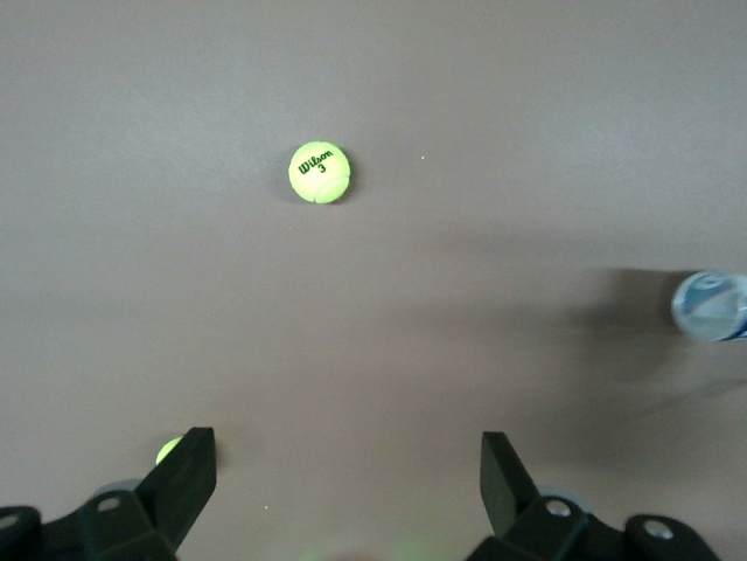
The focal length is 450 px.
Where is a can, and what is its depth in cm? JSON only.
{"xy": [712, 306], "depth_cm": 53.3}
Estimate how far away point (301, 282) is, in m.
0.582
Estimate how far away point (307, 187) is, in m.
0.501
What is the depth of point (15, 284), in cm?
58.3
